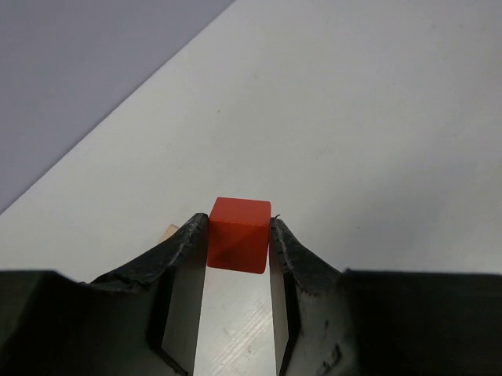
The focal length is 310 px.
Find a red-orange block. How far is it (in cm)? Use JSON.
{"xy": [239, 222], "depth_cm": 14.5}
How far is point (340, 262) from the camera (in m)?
0.39
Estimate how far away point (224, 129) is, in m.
0.47
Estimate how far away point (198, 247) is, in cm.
12.1
